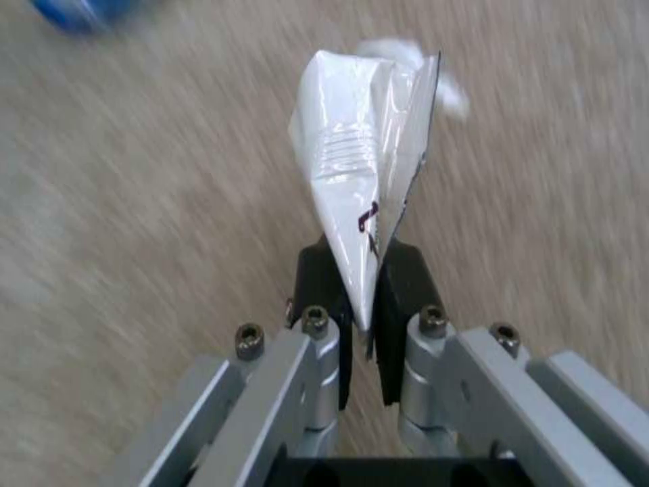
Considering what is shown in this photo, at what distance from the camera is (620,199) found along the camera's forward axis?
18.5cm

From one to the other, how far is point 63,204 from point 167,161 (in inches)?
2.67

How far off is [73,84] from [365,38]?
21.9 cm

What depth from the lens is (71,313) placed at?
184 mm

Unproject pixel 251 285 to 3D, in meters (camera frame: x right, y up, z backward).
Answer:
(-0.041, -0.018, -0.182)

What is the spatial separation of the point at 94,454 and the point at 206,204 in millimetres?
112

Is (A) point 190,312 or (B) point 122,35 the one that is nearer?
(A) point 190,312

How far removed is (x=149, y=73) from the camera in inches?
9.51

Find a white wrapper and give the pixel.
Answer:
(366, 162)

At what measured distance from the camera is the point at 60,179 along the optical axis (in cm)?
21.4

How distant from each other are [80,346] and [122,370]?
2.8 cm

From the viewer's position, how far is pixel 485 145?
203 millimetres

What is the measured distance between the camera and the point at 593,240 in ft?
0.584

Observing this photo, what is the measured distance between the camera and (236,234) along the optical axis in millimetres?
193

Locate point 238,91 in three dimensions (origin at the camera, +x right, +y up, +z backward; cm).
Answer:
(-6.1, 8.0, -23.0)

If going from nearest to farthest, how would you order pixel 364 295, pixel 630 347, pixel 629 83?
1. pixel 364 295
2. pixel 630 347
3. pixel 629 83

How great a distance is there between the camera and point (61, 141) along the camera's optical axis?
225mm

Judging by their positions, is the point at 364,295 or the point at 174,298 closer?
the point at 364,295
